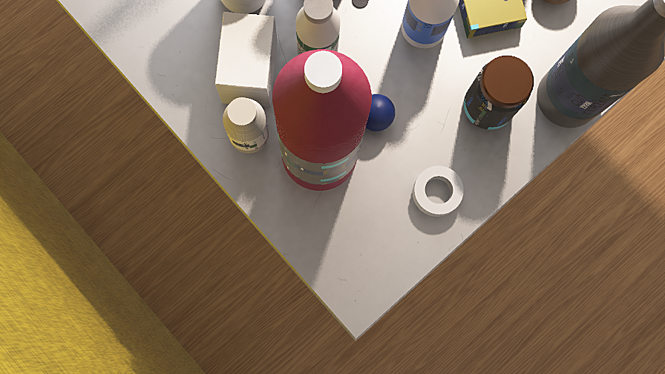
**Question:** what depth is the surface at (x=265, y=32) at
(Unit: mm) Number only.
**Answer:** 910

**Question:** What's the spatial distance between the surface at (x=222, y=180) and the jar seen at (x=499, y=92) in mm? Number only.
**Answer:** 325

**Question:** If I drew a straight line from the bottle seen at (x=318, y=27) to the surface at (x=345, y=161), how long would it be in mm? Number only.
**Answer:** 143

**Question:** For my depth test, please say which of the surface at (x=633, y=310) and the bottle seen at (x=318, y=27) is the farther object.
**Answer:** surface at (x=633, y=310)

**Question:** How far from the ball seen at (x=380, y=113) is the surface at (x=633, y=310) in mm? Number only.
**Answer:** 928

